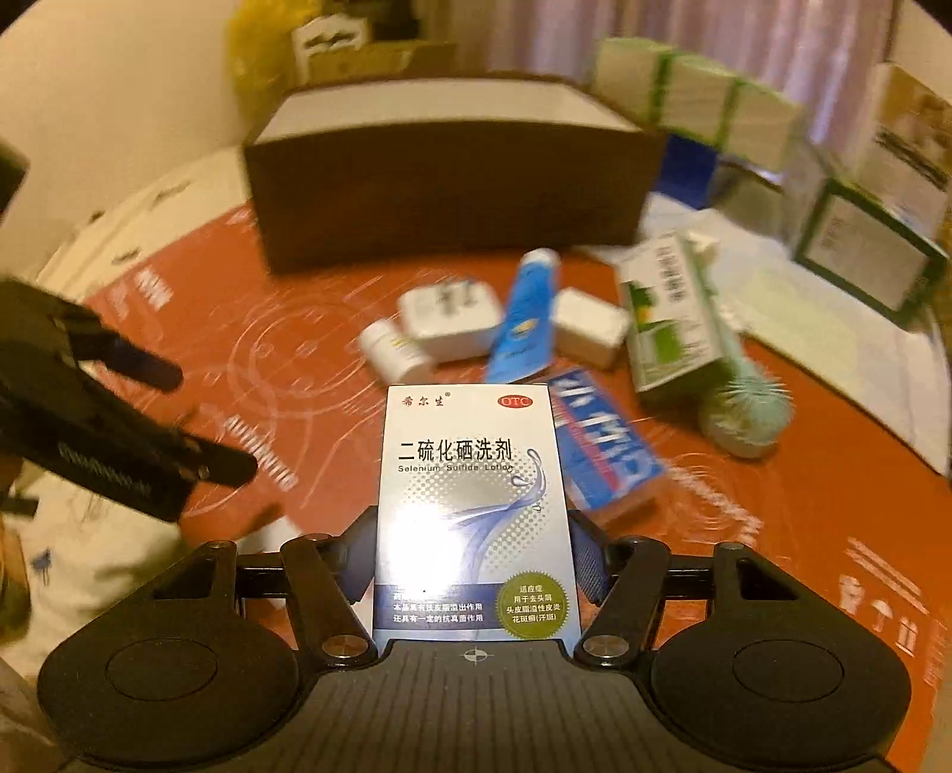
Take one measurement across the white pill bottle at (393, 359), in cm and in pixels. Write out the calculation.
True size ≈ 2.8 cm
Edge pixels: (378, 376), (411, 340)
Size in the image = √((411 - 378)² + (376 - 340)²) = 49 px
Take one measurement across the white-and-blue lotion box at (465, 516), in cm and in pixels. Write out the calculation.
True size ≈ 5.2 cm
Edge pixels: (379, 514), (567, 519)
Size in the image = √((567 - 379)² + (519 - 514)²) = 188 px
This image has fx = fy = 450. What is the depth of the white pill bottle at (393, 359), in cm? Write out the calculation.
Distance from the camera = focal length × true size / size in the image = 450 × 2.8 / 49 = 25.7 cm
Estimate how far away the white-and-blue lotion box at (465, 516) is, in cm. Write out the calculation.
Distance from the camera = focal length × true size / size in the image = 450 × 5.2 / 188 = 12.4 cm
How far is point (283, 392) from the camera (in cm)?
25.5
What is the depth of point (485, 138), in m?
0.281
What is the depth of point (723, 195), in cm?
49.4
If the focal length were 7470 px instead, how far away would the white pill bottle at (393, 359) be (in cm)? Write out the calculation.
Distance from the camera = focal length × true size / size in the image = 7470 × 2.8 / 49 = 426.9 cm
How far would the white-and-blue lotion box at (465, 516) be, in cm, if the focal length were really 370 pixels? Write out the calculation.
Distance from the camera = focal length × true size / size in the image = 370 × 5.2 / 188 = 10.2 cm
